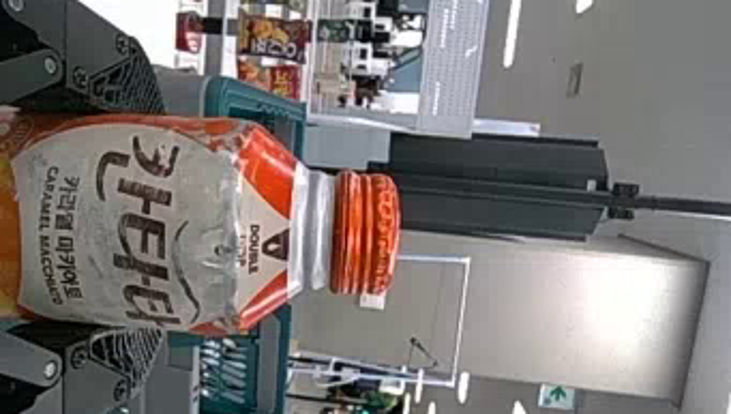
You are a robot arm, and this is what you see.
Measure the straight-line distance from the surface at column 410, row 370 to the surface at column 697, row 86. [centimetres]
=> ~215 centimetres.
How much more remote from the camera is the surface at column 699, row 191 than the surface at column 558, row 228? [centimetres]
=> ~79 centimetres.
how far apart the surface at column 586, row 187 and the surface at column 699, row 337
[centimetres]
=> ~130 centimetres.
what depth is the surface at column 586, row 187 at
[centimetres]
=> ~152 centimetres.
